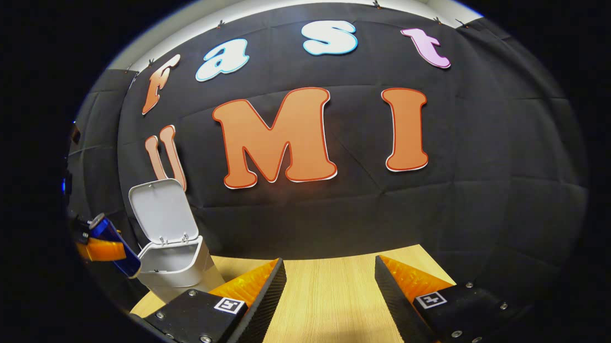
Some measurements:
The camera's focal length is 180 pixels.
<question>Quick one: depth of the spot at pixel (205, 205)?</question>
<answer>60.3 cm.</answer>
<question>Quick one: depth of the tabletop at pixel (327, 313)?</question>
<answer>35.8 cm.</answer>
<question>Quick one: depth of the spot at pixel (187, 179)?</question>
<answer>58.7 cm.</answer>
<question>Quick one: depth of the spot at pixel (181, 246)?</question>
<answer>39.8 cm.</answer>
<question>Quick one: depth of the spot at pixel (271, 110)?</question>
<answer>49.9 cm.</answer>
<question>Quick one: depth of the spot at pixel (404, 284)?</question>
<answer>7.6 cm.</answer>
